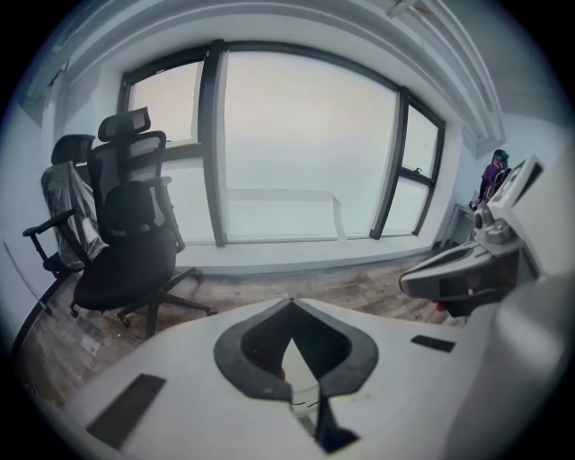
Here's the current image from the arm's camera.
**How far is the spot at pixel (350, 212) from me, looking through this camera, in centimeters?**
130.3 cm, roughly.

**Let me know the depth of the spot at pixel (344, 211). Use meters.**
1.286 m from the camera.

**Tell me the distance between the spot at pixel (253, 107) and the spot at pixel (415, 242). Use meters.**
I'd say 2.284 m.

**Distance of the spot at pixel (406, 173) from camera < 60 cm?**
No.

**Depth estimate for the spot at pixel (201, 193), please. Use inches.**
Its depth is about 38.5 in.

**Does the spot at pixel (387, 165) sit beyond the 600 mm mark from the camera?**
Yes.

